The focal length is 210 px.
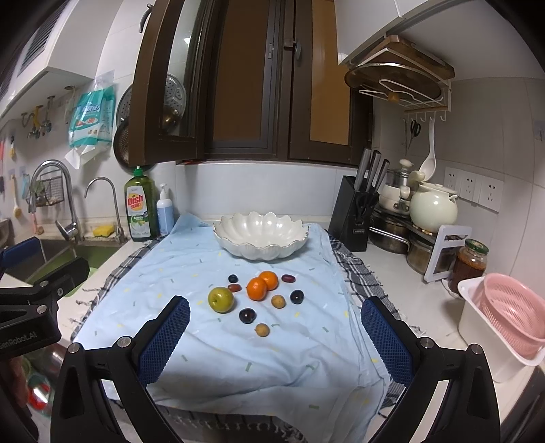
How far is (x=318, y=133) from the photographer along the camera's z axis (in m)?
0.75

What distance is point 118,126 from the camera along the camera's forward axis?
1.823ft

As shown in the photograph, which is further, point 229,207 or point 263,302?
point 229,207

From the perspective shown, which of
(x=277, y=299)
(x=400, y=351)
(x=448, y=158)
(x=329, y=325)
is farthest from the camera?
(x=448, y=158)

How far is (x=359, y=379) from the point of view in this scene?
229 millimetres

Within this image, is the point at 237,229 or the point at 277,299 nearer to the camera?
the point at 277,299

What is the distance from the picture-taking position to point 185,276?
0.46 metres

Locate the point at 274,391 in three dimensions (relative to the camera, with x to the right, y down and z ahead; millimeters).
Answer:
(-1, 204, 218)

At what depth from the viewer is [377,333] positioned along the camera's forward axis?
86 millimetres

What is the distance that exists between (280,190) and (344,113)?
434mm

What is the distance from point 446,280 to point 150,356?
2.266ft

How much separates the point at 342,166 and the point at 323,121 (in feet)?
0.65

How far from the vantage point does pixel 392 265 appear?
0.57 meters

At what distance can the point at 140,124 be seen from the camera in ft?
1.18

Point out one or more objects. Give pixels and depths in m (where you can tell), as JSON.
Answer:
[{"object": "light blue cloth", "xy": [238, 358], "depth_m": 0.265}, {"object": "jar", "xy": [468, 266]}, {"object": "green apple", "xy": [220, 299], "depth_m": 0.352}, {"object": "knife block", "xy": [354, 213], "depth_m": 0.608}, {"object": "white scalloped bowl", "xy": [261, 234], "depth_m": 0.707}, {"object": "pink colander", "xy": [508, 314]}]

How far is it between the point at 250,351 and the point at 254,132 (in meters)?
0.79

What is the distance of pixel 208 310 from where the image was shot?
0.36 meters

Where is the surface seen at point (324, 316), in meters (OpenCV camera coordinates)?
(0.091, 0.153, 0.364)
